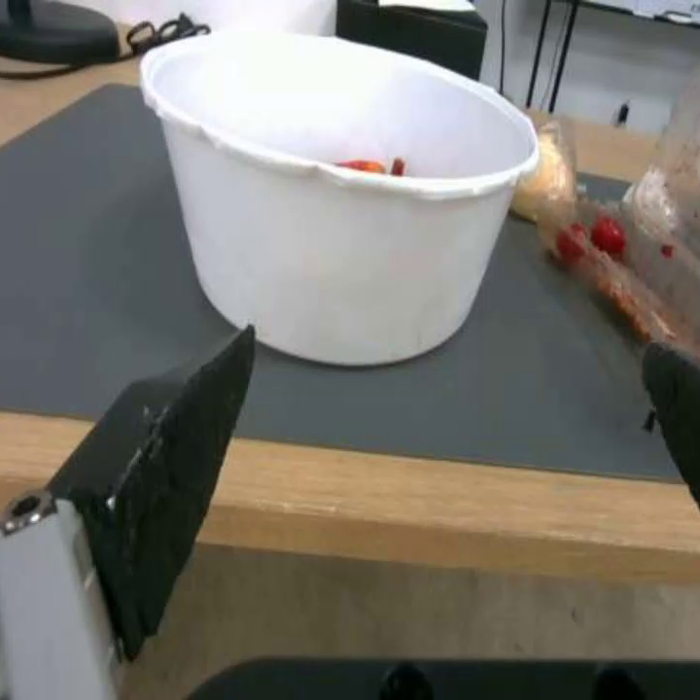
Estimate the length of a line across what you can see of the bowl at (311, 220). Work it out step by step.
Physical size ≈ 21.3 cm
Edge pixels: (278, 350), (357, 44)
Size in pixels = √((357 − 278)² + (350 − 44)²) = 316 px
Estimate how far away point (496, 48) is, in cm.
276.9
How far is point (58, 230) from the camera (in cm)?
30.5
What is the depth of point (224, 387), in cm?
10.5
